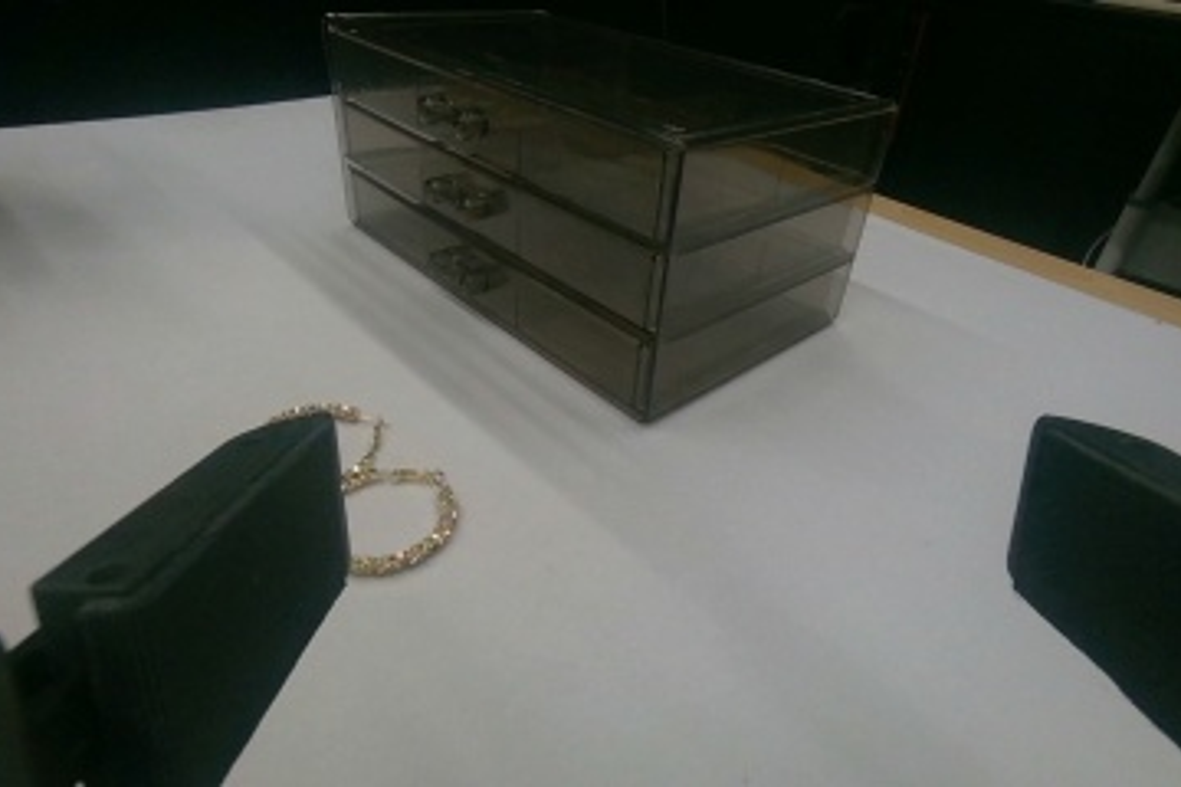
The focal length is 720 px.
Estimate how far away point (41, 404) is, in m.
0.254
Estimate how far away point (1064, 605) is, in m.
0.082
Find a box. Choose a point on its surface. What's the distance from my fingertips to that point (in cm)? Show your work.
Where the fingertips would meet: at (652, 434), depth ~ 11.2 cm
Box: at (618, 181), depth ~ 23.3 cm
Forward = object depth - fingertip depth = 23.3 - 11.2 = 12.1 cm
Right of the fingertips ~ -0.2 cm
Down from the fingertips ~ -7.5 cm
Distance = sqrt(forward**2 + right**2 + down**2) = sqrt(12.1**2 + (-0.2)**2 + (-7.5)**2) = 14.2 cm
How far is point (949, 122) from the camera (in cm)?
181.6
